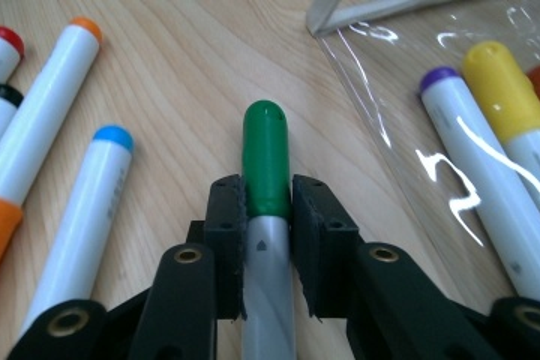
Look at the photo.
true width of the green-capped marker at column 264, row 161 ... 1.4cm.
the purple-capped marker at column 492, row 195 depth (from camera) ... 10.9cm.
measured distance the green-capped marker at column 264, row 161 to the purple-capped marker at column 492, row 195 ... 8.0cm.
